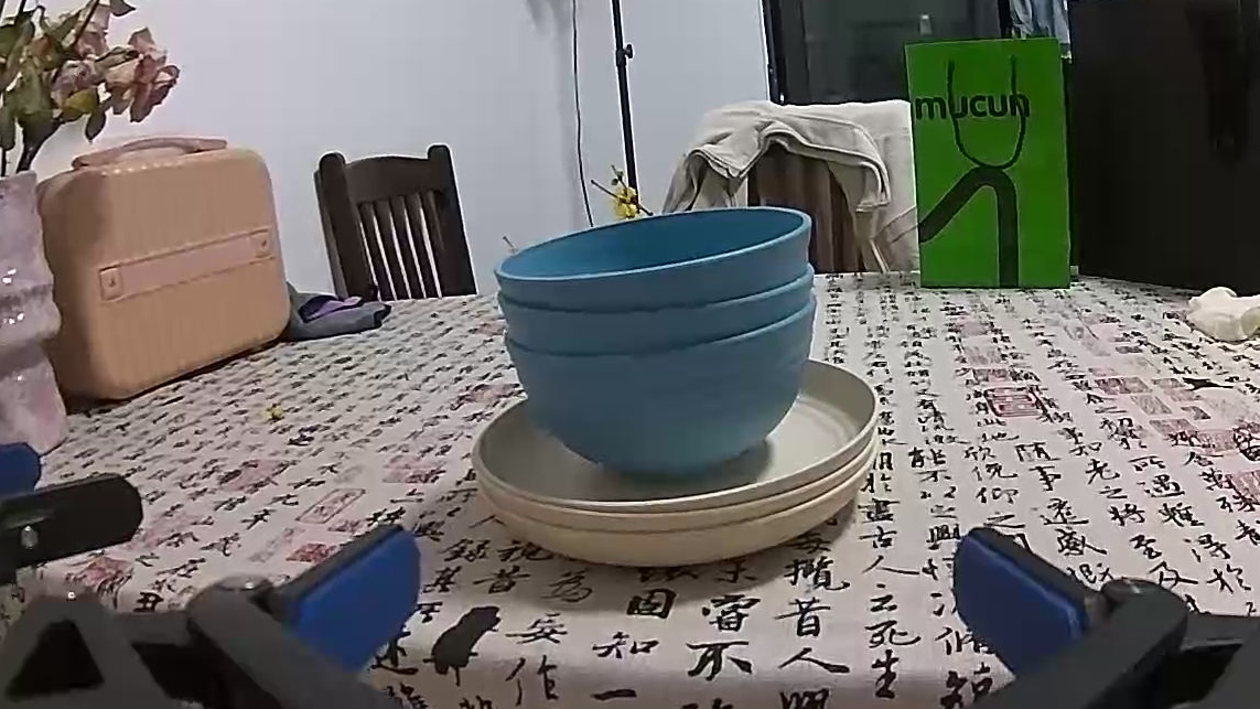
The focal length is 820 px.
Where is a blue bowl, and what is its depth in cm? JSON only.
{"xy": [653, 272], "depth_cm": 32.1}
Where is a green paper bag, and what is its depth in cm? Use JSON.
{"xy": [990, 103], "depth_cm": 82.4}
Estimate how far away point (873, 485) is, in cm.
41.0
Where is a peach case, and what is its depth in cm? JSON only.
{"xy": [163, 253], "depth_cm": 72.6}
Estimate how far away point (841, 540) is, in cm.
35.5
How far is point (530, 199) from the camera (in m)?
2.124
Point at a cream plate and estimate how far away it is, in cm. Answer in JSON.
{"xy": [830, 421], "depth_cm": 43.2}
